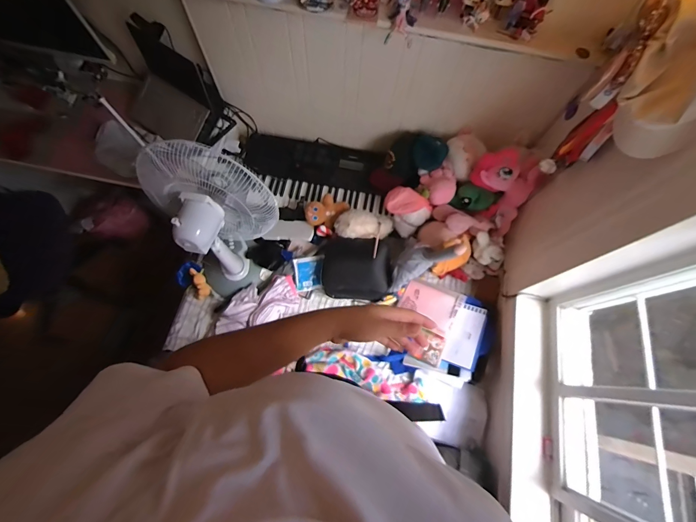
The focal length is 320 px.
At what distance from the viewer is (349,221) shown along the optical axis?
1.23 meters

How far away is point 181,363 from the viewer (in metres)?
0.37

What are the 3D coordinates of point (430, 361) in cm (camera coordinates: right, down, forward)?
(30.8, 37.5, 118.8)

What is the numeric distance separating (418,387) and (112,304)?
168.2 cm

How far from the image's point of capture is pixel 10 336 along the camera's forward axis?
1.36m

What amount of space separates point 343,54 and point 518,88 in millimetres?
581

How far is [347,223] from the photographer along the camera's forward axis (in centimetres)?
122.8

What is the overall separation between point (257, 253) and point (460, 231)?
79.9 centimetres

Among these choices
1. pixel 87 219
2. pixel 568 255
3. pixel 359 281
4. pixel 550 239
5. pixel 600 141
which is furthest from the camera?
pixel 87 219

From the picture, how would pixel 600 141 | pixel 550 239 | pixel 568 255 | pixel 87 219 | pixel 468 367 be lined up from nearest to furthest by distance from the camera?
pixel 600 141 < pixel 568 255 < pixel 550 239 < pixel 468 367 < pixel 87 219

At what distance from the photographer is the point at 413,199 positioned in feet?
3.94

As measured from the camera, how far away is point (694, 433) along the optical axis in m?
1.12

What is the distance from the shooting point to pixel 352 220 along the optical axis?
4.054ft

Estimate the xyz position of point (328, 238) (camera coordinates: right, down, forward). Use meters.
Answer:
(-0.079, -0.093, 1.323)

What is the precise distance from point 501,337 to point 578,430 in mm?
341

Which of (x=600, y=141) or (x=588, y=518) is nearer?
(x=600, y=141)

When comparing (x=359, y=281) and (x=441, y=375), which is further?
(x=359, y=281)

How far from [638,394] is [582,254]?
1.194ft

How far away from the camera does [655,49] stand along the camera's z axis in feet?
1.92

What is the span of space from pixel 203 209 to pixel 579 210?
3.452ft

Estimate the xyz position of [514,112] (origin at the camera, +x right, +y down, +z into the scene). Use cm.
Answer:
(57.2, -51.0, 109.7)

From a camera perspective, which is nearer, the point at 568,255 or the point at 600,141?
the point at 600,141

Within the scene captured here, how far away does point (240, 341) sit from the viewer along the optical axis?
39.6 cm
